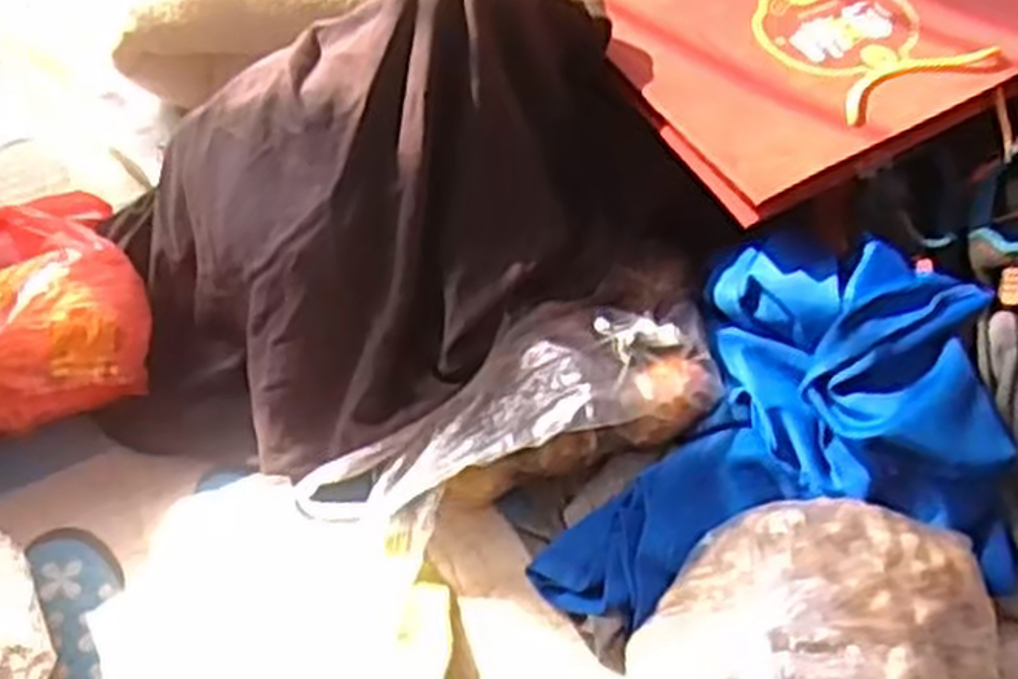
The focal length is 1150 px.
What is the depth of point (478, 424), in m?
0.659
